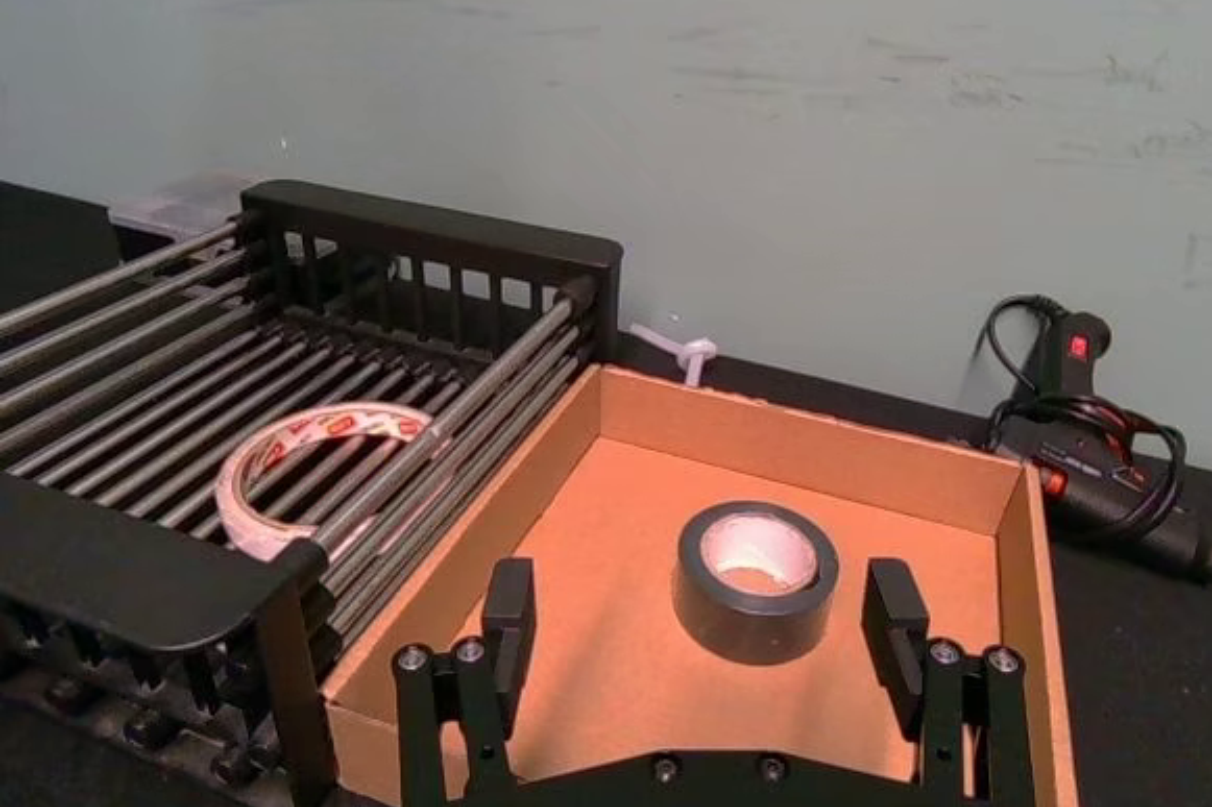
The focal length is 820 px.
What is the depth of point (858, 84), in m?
0.407
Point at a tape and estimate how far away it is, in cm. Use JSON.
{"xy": [758, 566], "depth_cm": 32.7}
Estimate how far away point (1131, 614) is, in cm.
32.2
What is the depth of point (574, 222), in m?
0.499
